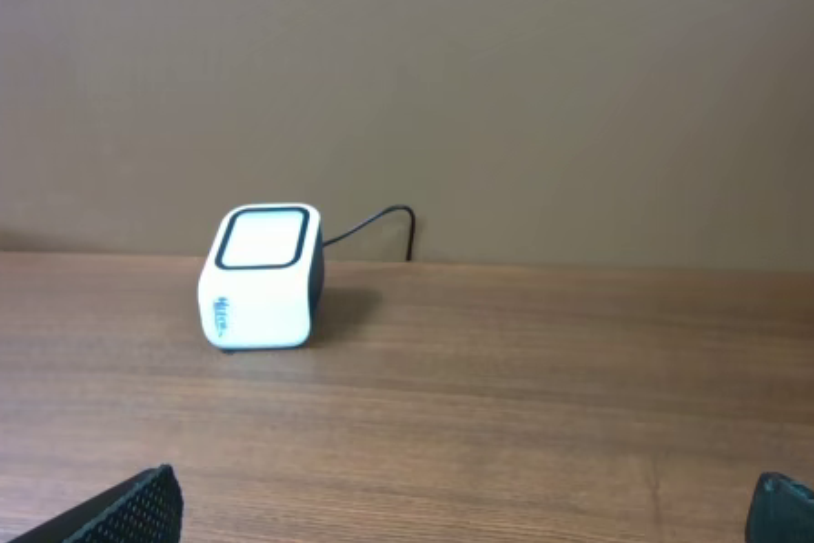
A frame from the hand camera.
Query: How far does the hand have to reach forward to get level with the small white box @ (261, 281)?
Result: Roughly 36 cm.
Query: Compute the lateral displacement of the small white box from the center of the fingertips.
Result: 16 cm to the left.
